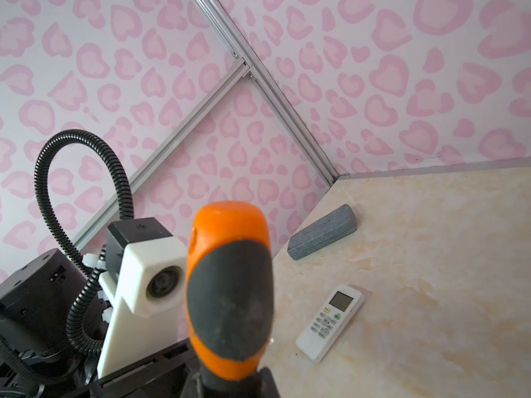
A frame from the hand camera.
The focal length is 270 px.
Operator: Measure the white remote seen at (344,300) to the grey case seen at (336,224), straight line. In centimetres, please. Use a full sentence.
Robot: The actual distance between the white remote seen at (344,300) and the grey case seen at (336,224) is close to 18.0 centimeters.
Operator: Teleop here, how wide is the white remote seen at (344,300) so I can set the jaws? In centimetres, please. Use a full sentence.
Robot: The breadth of the white remote seen at (344,300) is about 5.1 centimeters.
Operator: which one closer to camera, the white remote seen at (344,300) or the grey case? Use a full sentence.
Robot: Depth-wise, of the white remote seen at (344,300) and the grey case, the nearer is the white remote.
Operator: Guess the length of the white remote seen at (344,300). In centimetres, please. Use a full sentence.
Robot: The true length of the white remote seen at (344,300), not its pixel size, is 13.0 centimeters.
